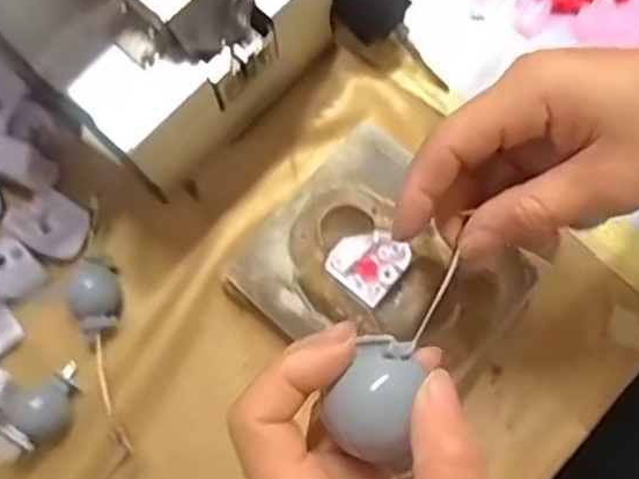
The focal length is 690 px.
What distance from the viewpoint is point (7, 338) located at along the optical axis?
0.34m

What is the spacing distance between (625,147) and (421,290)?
0.14m

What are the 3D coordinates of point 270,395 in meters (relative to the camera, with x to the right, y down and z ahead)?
(-0.014, 0.046, 0.205)

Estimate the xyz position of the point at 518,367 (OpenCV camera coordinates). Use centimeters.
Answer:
(9.6, 6.2, 33.0)

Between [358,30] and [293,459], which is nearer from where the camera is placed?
[293,459]

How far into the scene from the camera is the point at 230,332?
13.44 inches

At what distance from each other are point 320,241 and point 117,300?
0.10 m

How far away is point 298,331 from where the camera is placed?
1.031 feet

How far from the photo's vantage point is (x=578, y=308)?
33.8 centimetres

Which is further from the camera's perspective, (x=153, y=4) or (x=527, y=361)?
(x=527, y=361)

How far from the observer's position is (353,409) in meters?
0.21

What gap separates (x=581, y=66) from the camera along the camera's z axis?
8.45 inches

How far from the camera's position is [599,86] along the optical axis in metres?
0.21

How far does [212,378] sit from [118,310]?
0.06 m

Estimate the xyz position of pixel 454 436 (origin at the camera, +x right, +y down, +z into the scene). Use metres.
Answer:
(0.038, 0.056, 0.194)

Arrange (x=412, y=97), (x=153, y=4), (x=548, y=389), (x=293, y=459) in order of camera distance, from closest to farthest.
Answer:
(x=293, y=459)
(x=153, y=4)
(x=548, y=389)
(x=412, y=97)

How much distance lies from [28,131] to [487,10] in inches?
9.75

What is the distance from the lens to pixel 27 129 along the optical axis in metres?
0.35

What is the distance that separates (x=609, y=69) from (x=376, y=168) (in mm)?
134

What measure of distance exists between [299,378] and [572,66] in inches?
5.11

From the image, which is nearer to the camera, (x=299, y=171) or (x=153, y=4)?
(x=153, y=4)

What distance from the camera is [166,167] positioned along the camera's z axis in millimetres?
322

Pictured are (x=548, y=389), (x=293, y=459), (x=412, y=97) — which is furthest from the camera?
(x=412, y=97)
